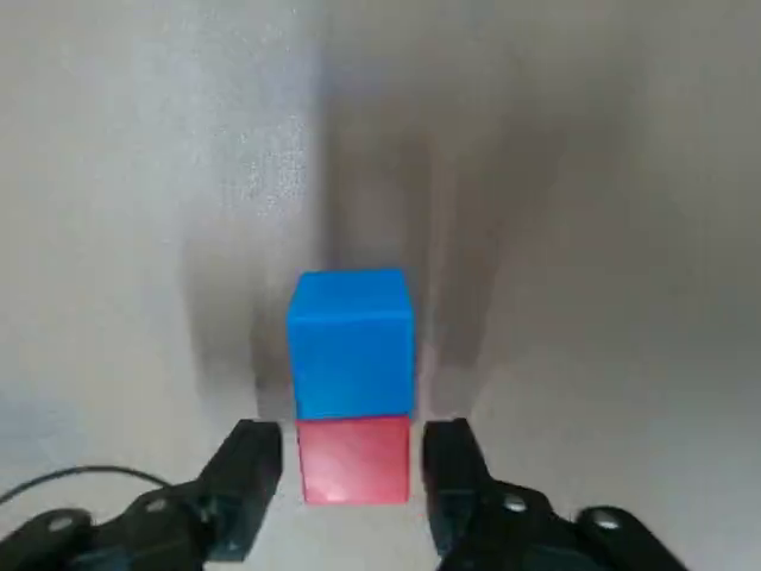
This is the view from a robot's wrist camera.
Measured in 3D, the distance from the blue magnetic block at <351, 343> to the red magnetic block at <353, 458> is 1.5 in.
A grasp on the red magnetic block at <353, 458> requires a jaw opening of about 1.3 in.
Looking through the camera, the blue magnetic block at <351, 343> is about 4.8 in away.
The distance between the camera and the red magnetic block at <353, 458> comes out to 5.3 in.
